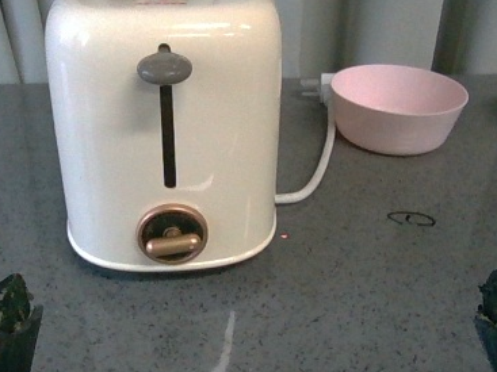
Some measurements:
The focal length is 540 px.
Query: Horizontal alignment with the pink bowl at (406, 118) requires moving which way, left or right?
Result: right
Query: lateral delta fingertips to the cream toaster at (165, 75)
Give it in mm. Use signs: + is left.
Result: +22
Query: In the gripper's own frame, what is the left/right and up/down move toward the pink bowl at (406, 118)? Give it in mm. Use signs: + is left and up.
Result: [-158, -111]
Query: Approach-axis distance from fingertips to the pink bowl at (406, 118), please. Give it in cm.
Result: 31.3
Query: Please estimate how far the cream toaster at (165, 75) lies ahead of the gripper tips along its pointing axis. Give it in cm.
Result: 13.6
